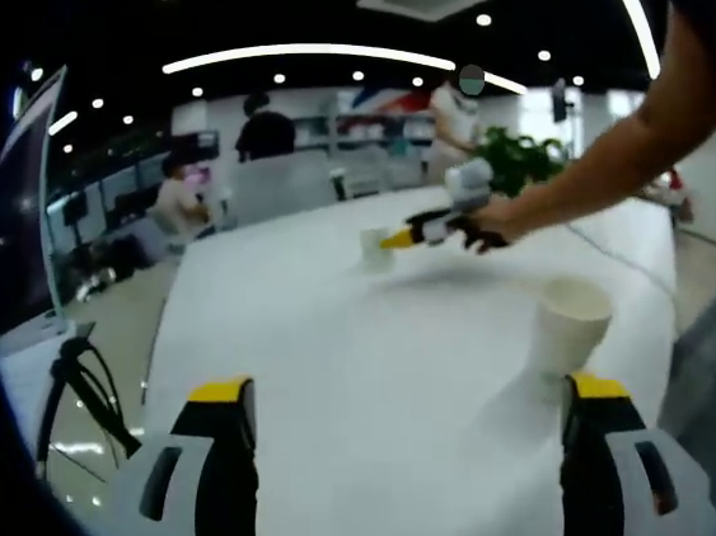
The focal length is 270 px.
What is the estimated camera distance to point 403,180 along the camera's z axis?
9.659 feet

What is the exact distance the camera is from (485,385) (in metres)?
0.23

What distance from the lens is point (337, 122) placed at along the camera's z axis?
16.204 feet

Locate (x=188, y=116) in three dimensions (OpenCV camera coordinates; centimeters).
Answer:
(-321.9, -268.8, 366.2)

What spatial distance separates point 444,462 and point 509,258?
17.26 inches

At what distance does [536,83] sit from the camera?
3.97 meters

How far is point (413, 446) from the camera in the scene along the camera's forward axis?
189 millimetres

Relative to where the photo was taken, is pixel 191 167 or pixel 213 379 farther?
pixel 191 167

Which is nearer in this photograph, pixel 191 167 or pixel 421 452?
pixel 421 452

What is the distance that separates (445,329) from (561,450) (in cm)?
21.0

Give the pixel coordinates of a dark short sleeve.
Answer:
(715, 4)

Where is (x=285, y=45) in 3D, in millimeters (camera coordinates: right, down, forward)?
(-1085, -2857, 2551)

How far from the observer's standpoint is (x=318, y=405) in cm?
24.5

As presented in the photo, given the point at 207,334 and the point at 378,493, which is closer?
the point at 378,493

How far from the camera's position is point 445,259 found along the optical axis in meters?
0.52

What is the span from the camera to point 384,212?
932 mm

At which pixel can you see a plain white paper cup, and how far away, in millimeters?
(567, 324), 156 millimeters

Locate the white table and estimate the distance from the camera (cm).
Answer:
(346, 321), 37.2 cm

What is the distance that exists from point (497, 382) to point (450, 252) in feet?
1.17

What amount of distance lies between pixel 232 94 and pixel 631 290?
569.2 centimetres
